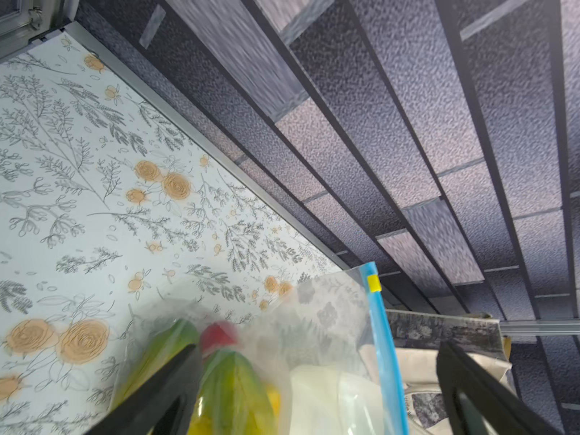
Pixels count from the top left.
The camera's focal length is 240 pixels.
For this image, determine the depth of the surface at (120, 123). 35.8 centimeters.
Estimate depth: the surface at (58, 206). 29.5 centimeters.
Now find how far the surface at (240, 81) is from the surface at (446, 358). 39.5 centimeters.
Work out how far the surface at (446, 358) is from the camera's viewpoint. 8.3 centimeters.
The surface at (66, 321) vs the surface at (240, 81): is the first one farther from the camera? No.
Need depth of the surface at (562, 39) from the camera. 23.1 centimeters.
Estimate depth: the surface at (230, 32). 32.5 centimeters.
